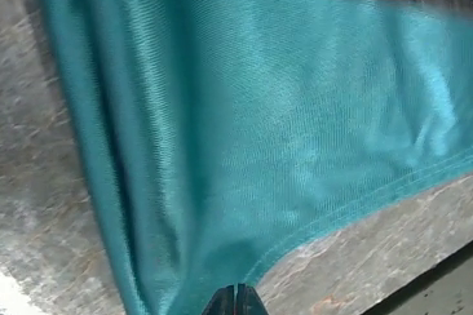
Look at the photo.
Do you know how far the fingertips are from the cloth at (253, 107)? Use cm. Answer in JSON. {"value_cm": 6}
